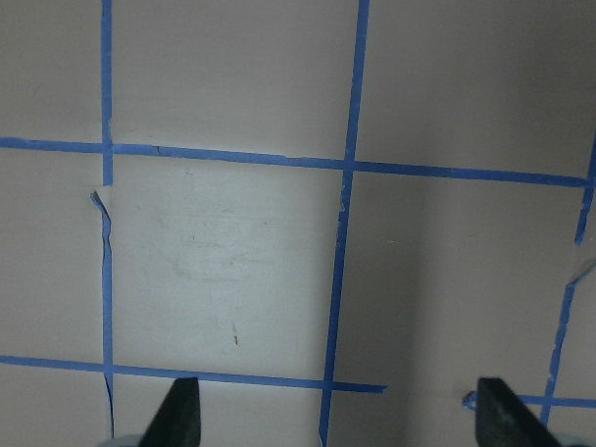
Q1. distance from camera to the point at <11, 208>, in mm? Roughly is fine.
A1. 468 mm.

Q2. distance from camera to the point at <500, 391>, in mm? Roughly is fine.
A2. 132 mm.

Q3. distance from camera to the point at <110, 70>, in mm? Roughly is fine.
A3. 439 mm.

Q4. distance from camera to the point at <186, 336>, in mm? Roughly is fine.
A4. 491 mm.

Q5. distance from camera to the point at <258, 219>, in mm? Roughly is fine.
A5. 464 mm.

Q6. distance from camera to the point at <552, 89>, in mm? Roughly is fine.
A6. 434 mm.

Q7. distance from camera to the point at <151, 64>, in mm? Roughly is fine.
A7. 437 mm.

